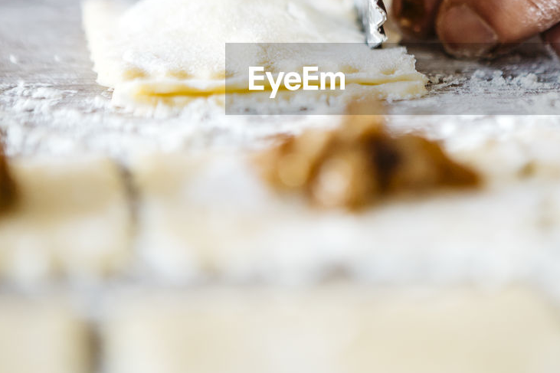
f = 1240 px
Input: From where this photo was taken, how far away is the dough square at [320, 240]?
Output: 183 millimeters
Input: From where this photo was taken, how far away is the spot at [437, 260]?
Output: 182 millimeters
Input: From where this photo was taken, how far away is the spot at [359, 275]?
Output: 181 millimeters
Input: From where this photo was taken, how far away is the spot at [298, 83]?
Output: 232 millimeters
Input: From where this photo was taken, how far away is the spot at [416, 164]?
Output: 190 millimeters
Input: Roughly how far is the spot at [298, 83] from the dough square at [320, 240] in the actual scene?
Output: 54 millimeters
